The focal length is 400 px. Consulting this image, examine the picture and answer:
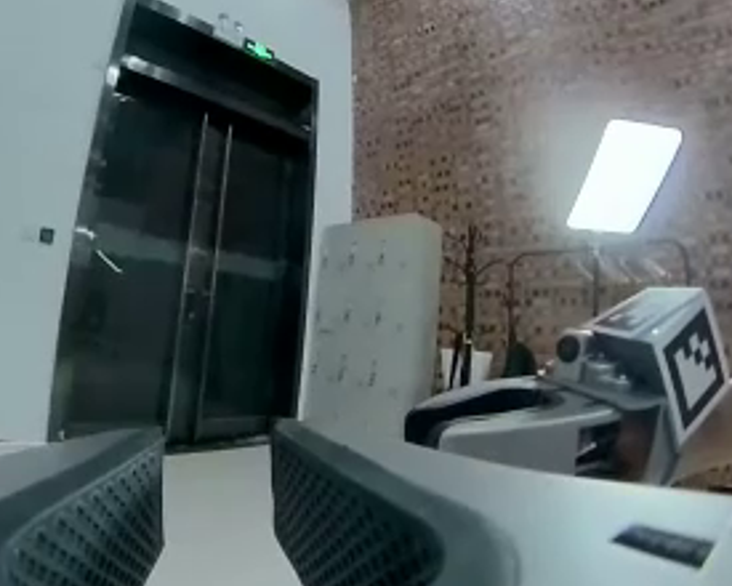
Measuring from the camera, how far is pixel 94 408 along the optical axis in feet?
7.11

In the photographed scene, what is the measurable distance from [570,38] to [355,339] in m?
2.75

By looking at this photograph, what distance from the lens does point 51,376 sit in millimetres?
1829

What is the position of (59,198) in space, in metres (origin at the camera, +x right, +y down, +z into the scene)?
(-1.734, -0.521, 1.811)

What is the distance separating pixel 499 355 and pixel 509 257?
0.67 metres

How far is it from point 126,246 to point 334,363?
182.7 centimetres

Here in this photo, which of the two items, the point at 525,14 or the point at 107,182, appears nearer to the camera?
the point at 107,182

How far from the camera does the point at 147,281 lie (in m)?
2.44

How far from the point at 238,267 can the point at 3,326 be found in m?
1.78

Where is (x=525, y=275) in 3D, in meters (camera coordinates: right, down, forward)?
(1.094, -0.100, 2.873)

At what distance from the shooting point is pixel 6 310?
1.61m

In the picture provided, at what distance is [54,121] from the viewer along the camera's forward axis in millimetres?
1733

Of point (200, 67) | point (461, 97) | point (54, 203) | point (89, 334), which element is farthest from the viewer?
point (461, 97)

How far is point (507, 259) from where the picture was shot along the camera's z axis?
2.96 meters

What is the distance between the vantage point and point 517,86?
2.94 metres

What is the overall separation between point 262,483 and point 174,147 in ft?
7.85

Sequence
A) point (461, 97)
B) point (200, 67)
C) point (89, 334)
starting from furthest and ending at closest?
point (461, 97) → point (200, 67) → point (89, 334)

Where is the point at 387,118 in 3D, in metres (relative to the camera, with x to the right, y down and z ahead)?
(0.266, -1.620, 3.688)

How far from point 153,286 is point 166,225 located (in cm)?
45.2

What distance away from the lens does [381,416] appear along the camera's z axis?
9.724 feet

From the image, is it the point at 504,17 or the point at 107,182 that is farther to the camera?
the point at 504,17

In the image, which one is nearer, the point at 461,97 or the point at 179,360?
the point at 179,360

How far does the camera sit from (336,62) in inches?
148.48
